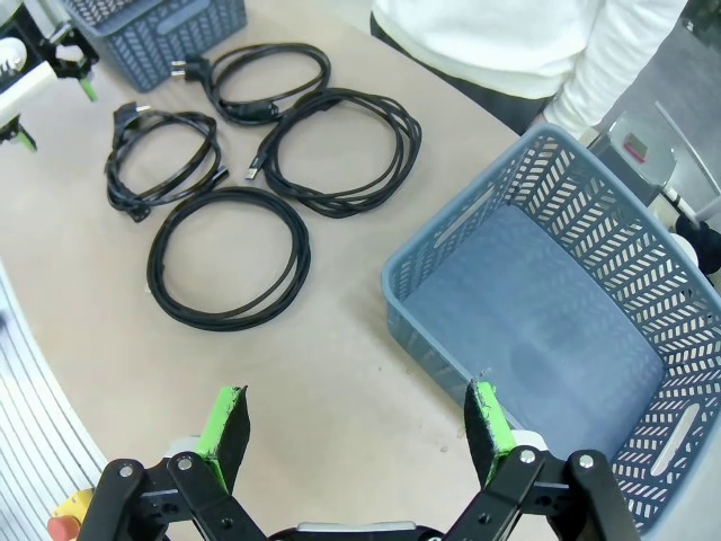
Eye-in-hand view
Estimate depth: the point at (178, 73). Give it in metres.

0.489 m

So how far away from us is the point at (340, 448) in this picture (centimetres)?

35.3 cm

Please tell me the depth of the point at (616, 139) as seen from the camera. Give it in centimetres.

107.2 cm

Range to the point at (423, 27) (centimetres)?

44.8 cm

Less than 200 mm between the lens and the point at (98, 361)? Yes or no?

no

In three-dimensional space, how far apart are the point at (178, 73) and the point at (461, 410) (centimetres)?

56.0 cm

